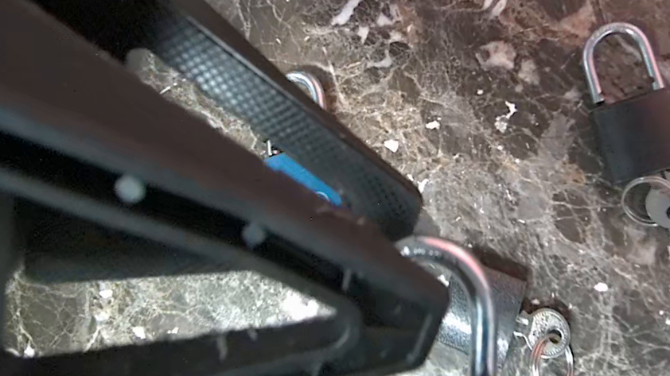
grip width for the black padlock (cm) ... 3.0
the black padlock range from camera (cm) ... 19.9
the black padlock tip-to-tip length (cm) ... 5.9
